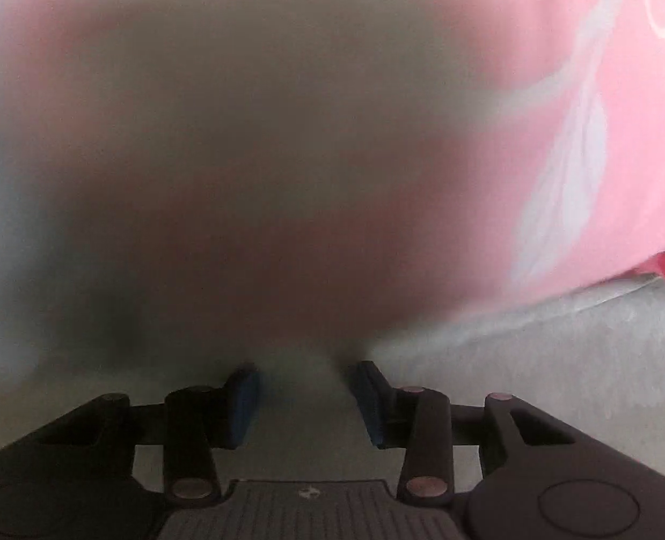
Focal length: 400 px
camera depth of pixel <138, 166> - 9 cm.
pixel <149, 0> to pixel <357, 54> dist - 5 cm.
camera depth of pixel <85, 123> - 8 cm.
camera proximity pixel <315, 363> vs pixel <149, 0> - Pixel <149, 0>.
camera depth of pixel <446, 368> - 13 cm.
